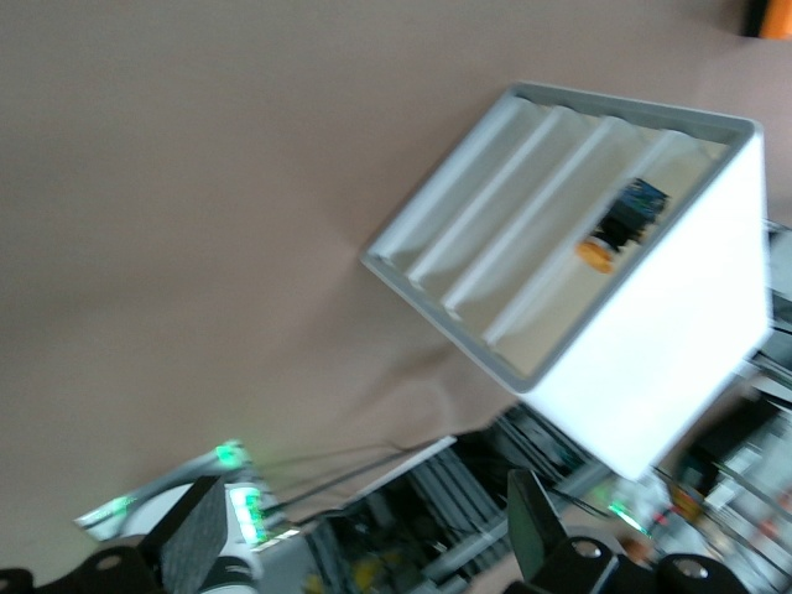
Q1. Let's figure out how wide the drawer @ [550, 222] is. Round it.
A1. 28 centimeters

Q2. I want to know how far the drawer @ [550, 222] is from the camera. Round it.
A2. 48 centimeters

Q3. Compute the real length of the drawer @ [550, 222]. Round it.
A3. 42 centimeters

